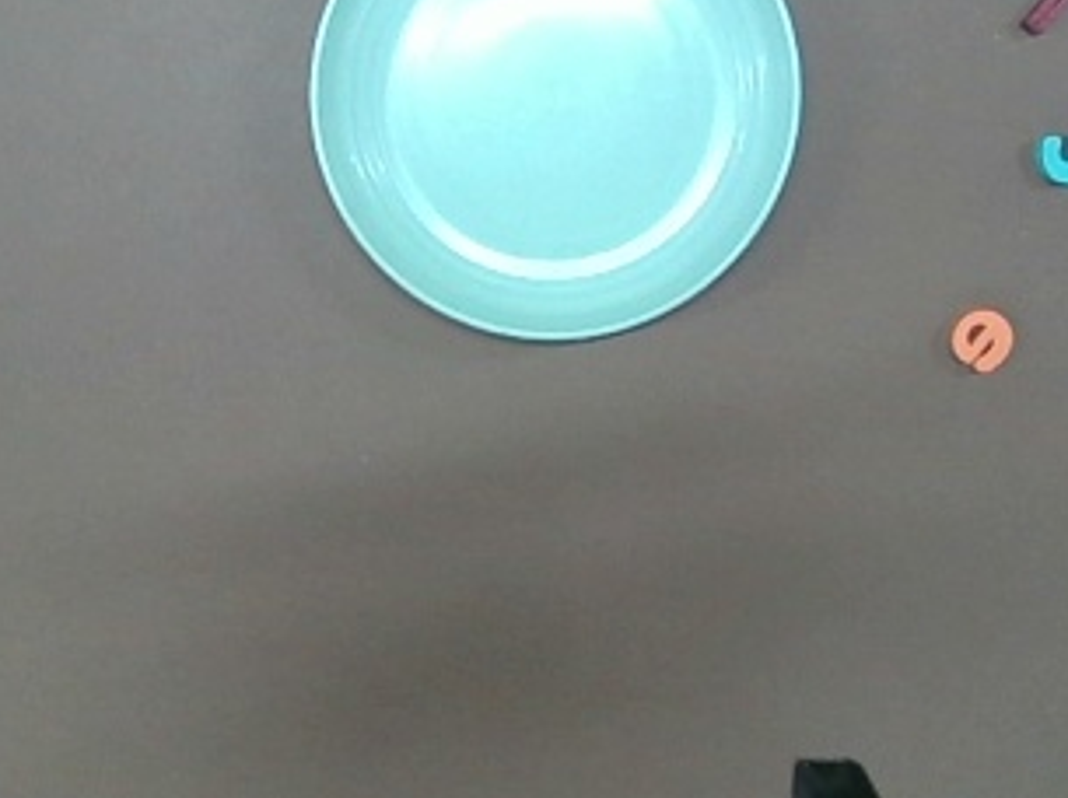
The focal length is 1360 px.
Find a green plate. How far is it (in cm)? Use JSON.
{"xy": [558, 85], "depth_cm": 56.4}
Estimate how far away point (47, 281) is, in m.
0.58
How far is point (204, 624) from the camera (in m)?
0.59
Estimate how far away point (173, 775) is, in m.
0.60
